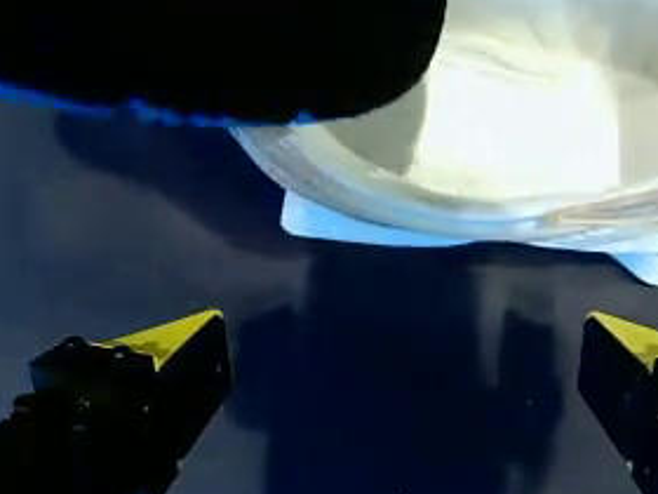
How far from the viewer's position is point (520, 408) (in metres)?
0.189

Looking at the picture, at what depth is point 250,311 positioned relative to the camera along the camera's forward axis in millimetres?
206

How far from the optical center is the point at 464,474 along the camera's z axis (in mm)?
193

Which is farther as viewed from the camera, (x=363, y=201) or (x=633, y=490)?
(x=633, y=490)

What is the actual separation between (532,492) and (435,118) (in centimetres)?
16.6

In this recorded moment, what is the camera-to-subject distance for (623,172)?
0.160m

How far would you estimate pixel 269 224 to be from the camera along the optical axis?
205 mm

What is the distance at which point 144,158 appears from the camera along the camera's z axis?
0.214m

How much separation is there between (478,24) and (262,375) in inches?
6.34

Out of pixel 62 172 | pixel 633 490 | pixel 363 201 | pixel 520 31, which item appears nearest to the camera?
pixel 363 201

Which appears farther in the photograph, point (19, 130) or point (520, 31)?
point (19, 130)

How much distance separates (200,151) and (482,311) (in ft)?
0.447

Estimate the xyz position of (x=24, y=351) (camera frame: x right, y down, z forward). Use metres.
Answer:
(-0.163, 0.064, 0.226)

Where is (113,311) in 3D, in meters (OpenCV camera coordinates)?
(-0.101, 0.034, 0.216)

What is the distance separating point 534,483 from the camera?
0.616 feet

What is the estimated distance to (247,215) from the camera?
206 mm

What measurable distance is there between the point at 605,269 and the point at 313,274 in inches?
4.74
